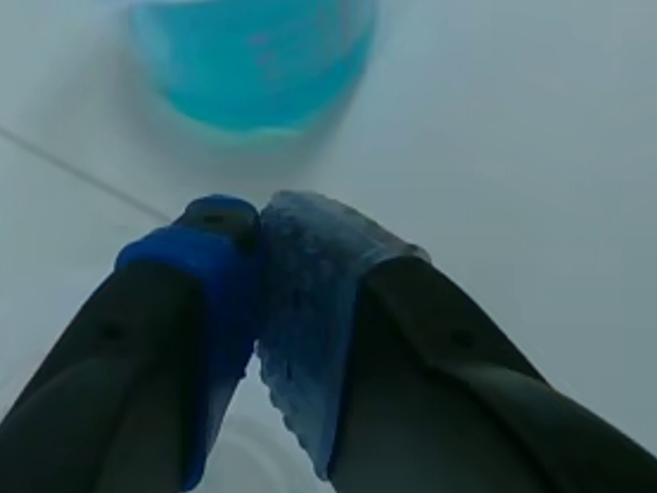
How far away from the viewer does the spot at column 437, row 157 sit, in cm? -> 28.3 centimetres
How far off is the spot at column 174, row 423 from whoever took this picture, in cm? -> 10.1 centimetres
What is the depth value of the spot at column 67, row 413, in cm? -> 7.9 centimetres
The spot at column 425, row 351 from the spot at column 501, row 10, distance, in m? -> 0.222 metres
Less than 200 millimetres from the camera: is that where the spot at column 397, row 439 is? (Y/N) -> Y
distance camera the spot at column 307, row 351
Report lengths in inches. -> 4.7 inches
